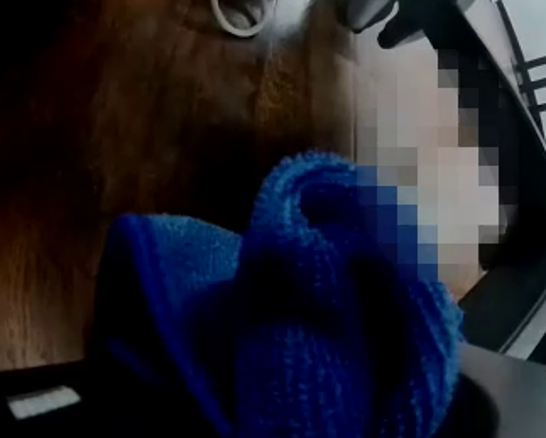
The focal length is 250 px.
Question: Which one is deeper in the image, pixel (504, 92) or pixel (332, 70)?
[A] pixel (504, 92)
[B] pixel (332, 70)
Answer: [B]

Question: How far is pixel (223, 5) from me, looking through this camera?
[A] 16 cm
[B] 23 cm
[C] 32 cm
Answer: [A]

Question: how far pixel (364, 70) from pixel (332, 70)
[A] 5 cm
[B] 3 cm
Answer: [A]

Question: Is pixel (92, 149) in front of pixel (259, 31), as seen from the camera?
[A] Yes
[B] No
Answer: [A]

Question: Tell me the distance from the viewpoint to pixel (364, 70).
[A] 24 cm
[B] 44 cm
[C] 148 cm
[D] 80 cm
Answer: [A]

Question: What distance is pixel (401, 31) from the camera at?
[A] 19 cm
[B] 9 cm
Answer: [A]

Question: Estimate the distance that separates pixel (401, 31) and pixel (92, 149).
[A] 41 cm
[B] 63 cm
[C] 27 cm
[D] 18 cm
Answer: [C]

